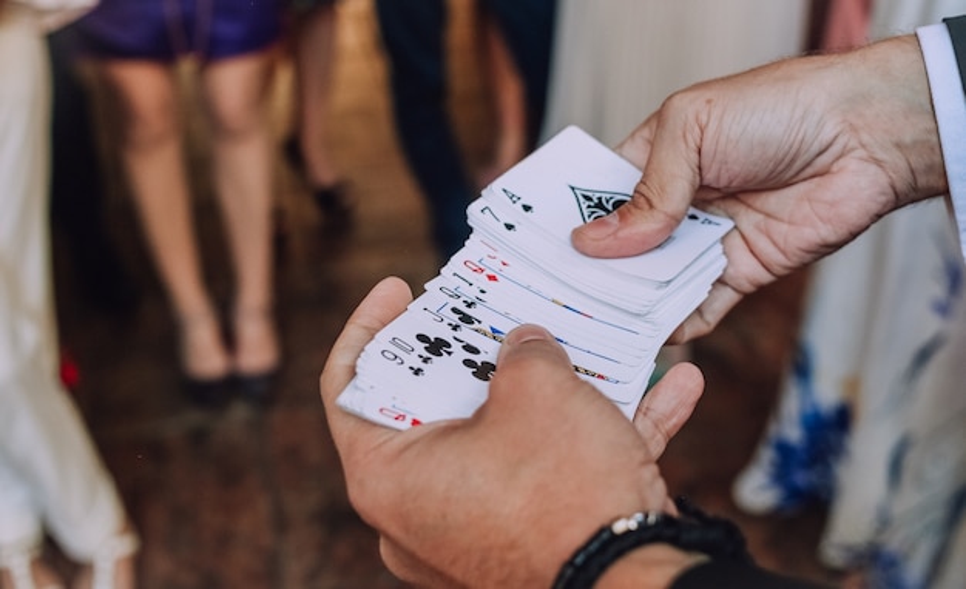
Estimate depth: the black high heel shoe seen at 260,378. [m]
2.177 m

